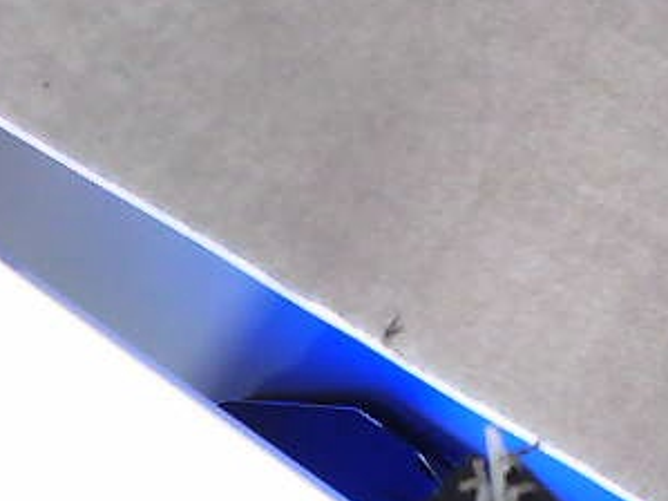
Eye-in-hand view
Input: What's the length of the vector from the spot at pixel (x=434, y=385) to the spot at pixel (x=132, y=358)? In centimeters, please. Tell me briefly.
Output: Looks like 11.6 cm.
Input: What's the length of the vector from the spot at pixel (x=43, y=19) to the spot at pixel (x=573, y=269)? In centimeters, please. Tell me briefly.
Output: Looks like 24.1 cm.
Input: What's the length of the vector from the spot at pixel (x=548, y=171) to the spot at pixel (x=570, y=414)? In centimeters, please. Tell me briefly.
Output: Looks like 8.6 cm.
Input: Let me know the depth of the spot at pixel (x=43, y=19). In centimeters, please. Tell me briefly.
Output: Around 43.5 cm.
